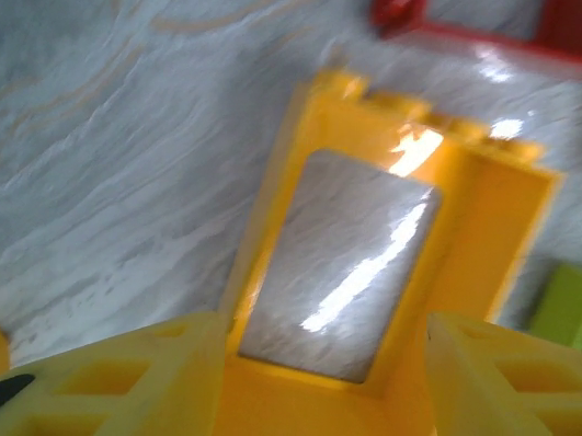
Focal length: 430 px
the yellow frame brick located at (488, 228) offset from gripper (L/R): Right: 1.8in.
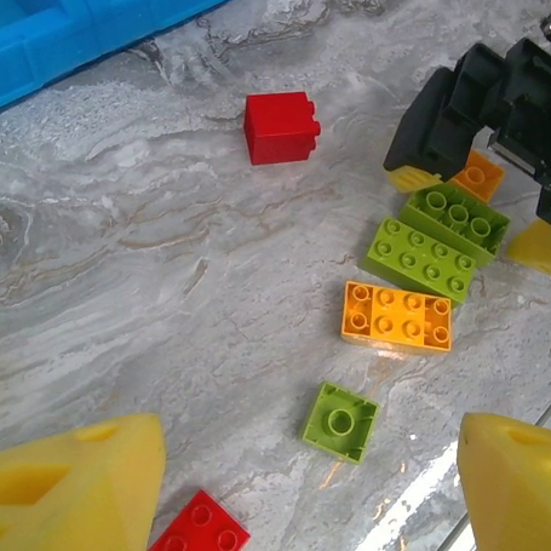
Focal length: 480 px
the lime green brick located at (423, 259) offset from gripper (L/R): Right: 2.7in.
